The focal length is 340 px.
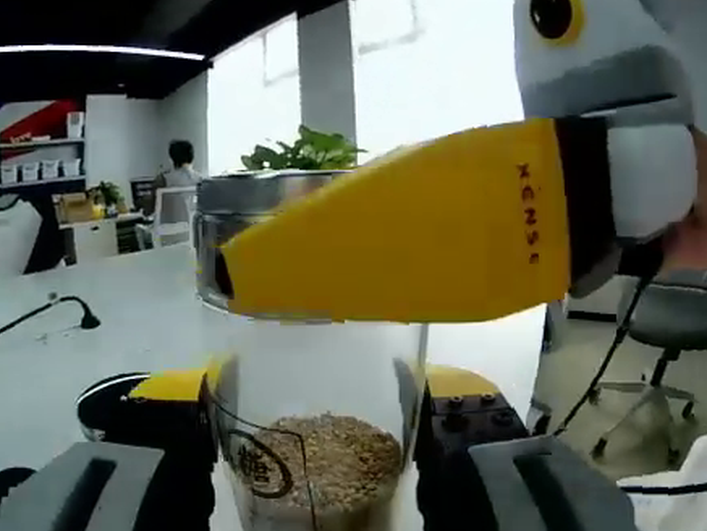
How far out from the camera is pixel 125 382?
139 millimetres

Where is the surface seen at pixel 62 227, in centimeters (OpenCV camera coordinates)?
(-225.0, -21.0, 191.9)

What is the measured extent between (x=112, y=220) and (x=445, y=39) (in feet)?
9.706

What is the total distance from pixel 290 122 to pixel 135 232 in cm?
178.2

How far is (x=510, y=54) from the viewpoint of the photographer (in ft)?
5.877

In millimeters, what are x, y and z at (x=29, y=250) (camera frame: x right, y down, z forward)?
(-1036, -2, 727)

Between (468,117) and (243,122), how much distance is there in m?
2.465

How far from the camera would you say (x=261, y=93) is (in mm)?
3142

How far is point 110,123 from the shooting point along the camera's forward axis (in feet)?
12.058

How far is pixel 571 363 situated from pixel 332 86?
2693 millimetres

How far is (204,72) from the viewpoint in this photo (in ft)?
11.813

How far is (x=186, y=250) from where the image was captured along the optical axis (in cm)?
103.6

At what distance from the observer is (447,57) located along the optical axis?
2050 millimetres

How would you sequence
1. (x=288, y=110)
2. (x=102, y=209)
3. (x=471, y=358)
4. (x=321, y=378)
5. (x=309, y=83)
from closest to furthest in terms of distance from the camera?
(x=321, y=378) < (x=471, y=358) < (x=102, y=209) < (x=309, y=83) < (x=288, y=110)

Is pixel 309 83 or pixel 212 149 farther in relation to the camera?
pixel 212 149

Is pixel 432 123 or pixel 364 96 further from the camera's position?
pixel 364 96

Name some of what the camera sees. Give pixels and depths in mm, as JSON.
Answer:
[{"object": "seasoning bottle", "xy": [314, 457], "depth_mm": 76}]

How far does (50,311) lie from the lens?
1.513ft
